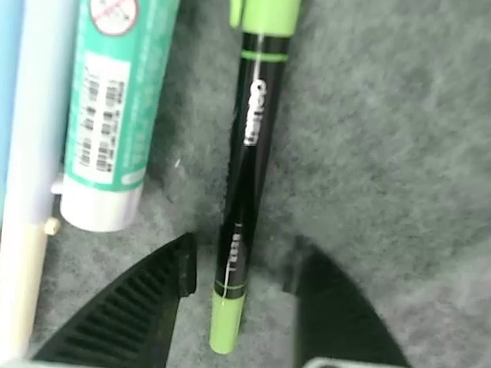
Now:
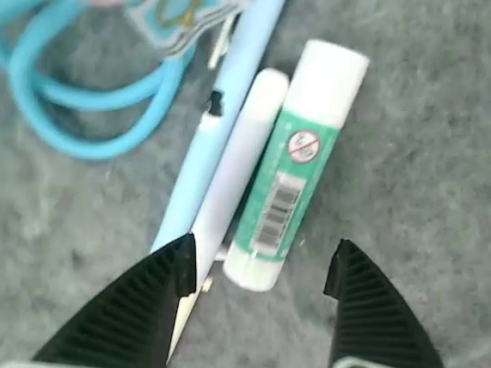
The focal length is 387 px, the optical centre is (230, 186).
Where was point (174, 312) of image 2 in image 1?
on the gripper
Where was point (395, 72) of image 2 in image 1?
out of view
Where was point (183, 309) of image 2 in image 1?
[27, 255]
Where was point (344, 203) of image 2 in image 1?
[223, 108]
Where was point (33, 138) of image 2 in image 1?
out of view
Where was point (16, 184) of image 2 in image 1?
out of view
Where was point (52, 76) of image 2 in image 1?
out of view
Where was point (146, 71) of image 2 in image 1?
out of view
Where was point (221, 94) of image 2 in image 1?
out of view
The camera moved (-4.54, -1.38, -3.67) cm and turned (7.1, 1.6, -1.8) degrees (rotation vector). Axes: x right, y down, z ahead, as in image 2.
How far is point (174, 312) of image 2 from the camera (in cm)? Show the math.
In image 1: it moves with the camera, so can't triangulate
Depth ~ 10.8 cm
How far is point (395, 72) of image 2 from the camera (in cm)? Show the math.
In image 1: out of view, so can't triangulate
Depth ~ 12.6 cm
